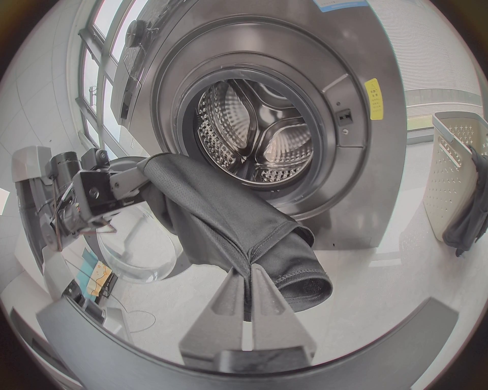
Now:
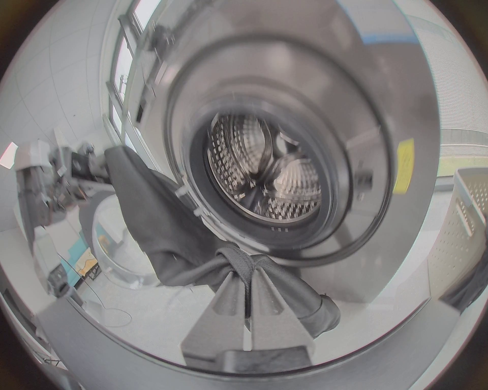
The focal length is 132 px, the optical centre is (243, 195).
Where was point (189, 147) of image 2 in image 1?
[182, 126]
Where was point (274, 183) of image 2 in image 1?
[264, 154]
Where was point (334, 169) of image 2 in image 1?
[317, 111]
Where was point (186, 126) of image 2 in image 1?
[177, 105]
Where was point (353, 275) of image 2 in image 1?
[357, 214]
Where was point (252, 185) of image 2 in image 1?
[243, 160]
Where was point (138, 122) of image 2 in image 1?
[124, 118]
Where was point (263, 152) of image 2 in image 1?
[248, 127]
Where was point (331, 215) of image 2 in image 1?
[323, 154]
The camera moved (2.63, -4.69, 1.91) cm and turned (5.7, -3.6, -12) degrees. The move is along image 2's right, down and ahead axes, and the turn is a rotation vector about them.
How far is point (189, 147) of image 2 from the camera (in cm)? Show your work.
Match in image 1: (182, 126)
Lens distortion: too large to triangulate
Estimated depth ≈ 24.8 cm
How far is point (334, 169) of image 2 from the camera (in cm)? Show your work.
Match in image 1: (317, 111)
Lens distortion: too large to triangulate
Estimated depth ≈ 13.5 cm
